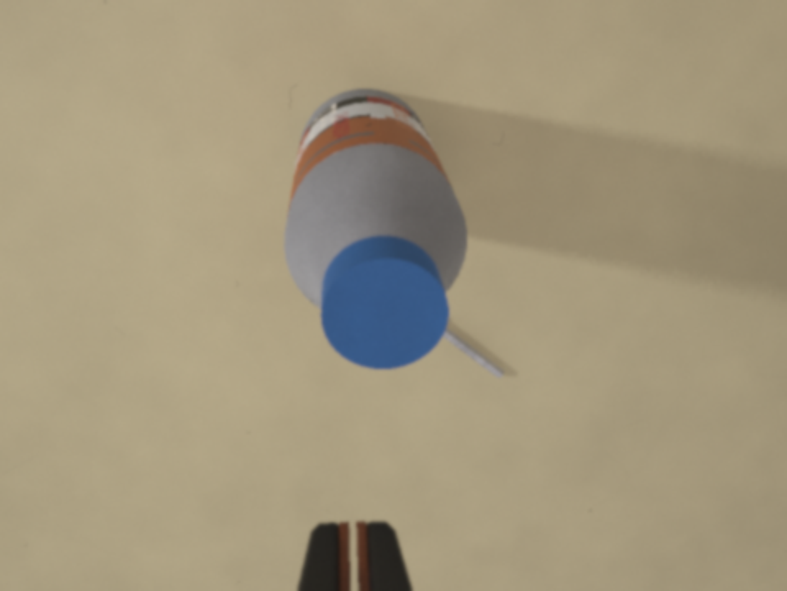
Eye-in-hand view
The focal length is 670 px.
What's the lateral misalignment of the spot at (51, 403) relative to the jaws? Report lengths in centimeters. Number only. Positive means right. -14.4
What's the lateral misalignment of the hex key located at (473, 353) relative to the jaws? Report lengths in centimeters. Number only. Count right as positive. 6.1
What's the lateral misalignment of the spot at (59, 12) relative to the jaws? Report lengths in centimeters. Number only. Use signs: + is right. -10.5
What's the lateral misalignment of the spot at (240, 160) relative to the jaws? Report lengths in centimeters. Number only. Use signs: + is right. -4.2
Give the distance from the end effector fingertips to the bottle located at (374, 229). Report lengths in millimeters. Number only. 80
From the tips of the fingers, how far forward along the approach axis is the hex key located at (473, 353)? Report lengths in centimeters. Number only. 18.8
